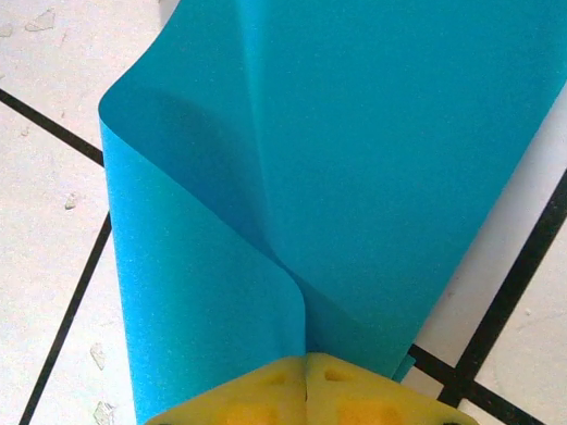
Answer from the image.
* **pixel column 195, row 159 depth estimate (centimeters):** 10.6
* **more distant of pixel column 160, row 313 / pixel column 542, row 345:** pixel column 160, row 313
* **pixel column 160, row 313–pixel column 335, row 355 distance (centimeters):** 4.2
